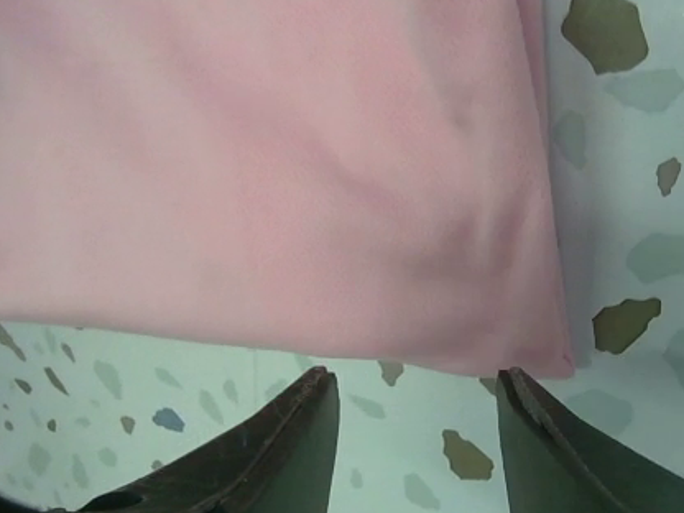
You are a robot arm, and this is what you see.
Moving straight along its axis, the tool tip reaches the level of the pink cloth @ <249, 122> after 81 millimeters.
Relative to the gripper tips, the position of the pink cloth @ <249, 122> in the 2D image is higher.
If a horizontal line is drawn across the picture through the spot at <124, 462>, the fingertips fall above it.
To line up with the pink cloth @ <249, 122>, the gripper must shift left.
